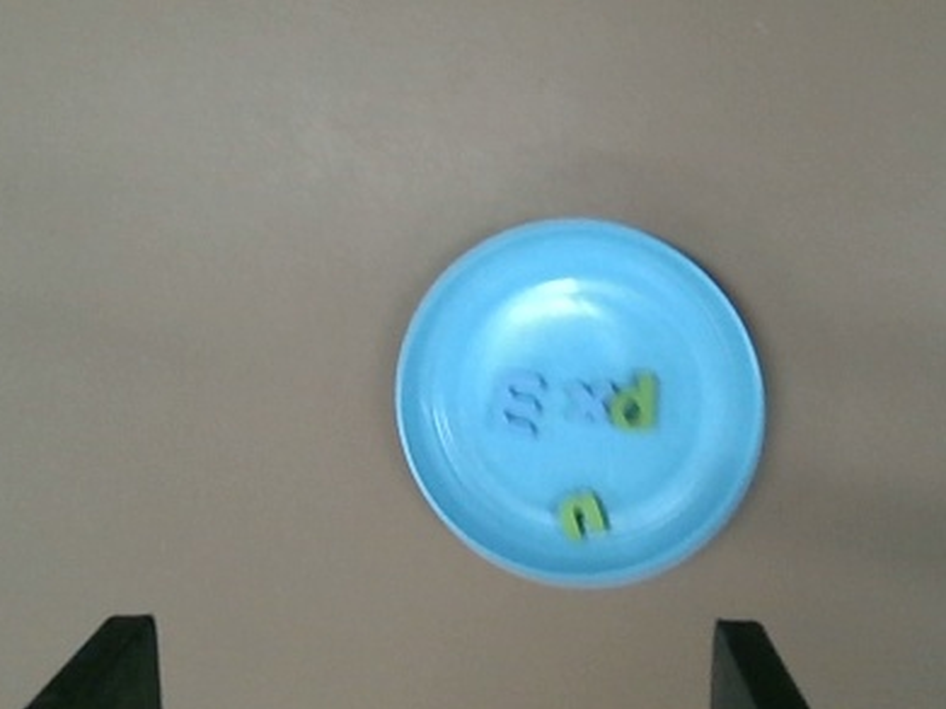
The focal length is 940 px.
Measured from the camera, the blue plate at x=579, y=398 is 52.5 cm away.
For the fingers to line up with the blue plate at x=579, y=398, the hand should shift 5.7 cm to the right.
